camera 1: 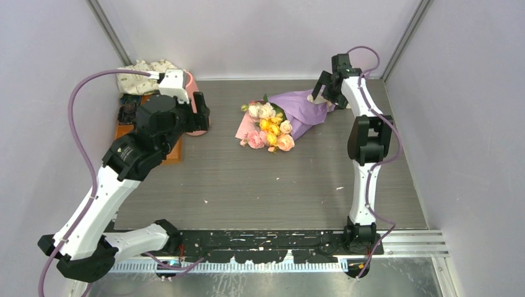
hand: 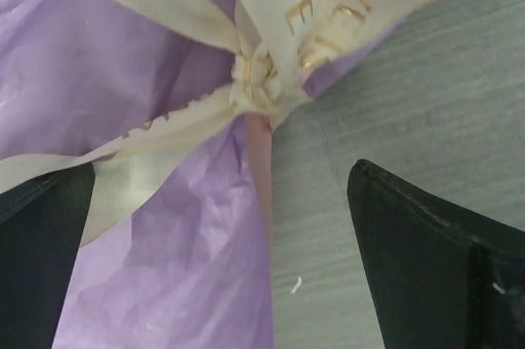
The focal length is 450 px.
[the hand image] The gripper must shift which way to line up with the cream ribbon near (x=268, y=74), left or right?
Right.

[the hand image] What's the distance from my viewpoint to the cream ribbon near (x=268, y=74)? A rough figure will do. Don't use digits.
Thirteen centimetres.

